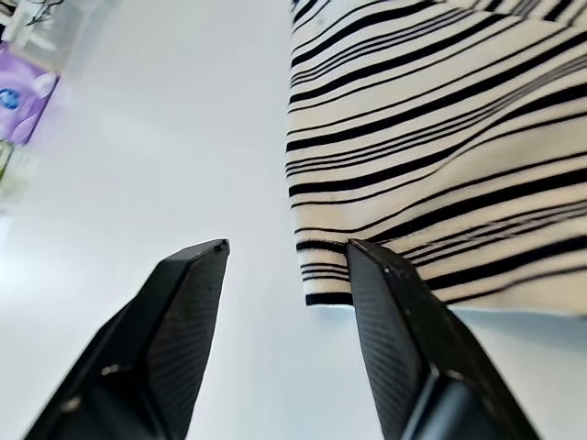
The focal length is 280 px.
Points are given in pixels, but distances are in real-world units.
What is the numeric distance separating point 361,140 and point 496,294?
0.240ft

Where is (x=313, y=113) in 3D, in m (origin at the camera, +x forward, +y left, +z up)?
(0.130, -0.008, 0.057)

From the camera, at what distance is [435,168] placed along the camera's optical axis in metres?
0.097

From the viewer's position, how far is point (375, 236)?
104mm

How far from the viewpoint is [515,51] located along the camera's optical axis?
93mm

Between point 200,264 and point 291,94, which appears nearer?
point 200,264

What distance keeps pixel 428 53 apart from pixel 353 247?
0.285 ft

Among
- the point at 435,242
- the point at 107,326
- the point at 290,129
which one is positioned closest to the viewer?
the point at 107,326

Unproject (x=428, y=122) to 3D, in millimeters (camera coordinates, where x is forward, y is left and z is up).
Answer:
(104, -50, 42)

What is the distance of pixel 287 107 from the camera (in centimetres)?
13.8

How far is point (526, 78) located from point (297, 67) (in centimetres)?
9.6

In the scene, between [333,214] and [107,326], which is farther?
[333,214]

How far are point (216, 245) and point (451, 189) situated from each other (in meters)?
0.079

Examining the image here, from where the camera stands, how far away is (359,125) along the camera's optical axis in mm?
117

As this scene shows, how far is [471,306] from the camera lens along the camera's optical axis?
8.2 centimetres

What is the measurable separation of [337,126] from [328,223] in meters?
0.044

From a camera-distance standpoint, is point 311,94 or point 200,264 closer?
point 200,264

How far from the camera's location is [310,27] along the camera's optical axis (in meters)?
0.143

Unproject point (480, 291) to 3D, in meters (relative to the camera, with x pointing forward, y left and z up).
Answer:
(0.080, -0.053, -0.016)

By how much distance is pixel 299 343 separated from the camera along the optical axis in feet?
0.329

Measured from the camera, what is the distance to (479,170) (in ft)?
0.287

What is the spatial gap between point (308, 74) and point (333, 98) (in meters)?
0.022

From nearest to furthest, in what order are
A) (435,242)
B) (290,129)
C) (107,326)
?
1. (107,326)
2. (435,242)
3. (290,129)
